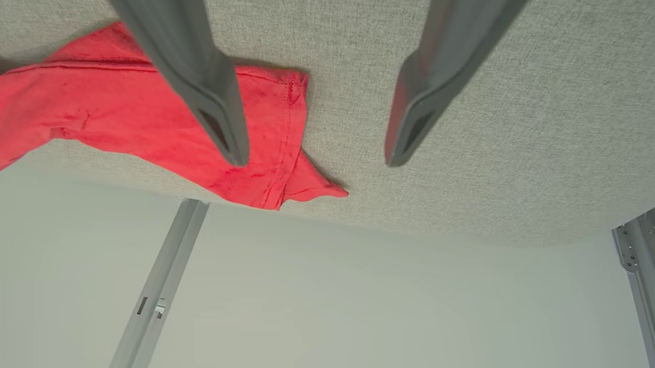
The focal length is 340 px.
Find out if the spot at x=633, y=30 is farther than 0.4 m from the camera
No
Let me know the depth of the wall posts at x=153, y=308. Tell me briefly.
That's 0.687 m.
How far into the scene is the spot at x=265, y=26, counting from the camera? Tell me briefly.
I'd say 0.214 m.
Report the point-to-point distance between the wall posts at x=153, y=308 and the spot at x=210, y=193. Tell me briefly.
About 0.388 m.
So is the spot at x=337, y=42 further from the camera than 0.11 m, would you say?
Yes
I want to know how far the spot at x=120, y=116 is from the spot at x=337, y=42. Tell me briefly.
It's about 0.179 m.
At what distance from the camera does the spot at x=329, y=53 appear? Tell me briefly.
I'd estimate 0.223 m.
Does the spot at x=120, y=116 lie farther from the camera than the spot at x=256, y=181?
No
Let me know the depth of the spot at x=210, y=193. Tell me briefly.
The spot at x=210, y=193 sits about 0.451 m away.
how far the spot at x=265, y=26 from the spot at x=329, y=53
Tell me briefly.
Around 0.044 m, point to point.
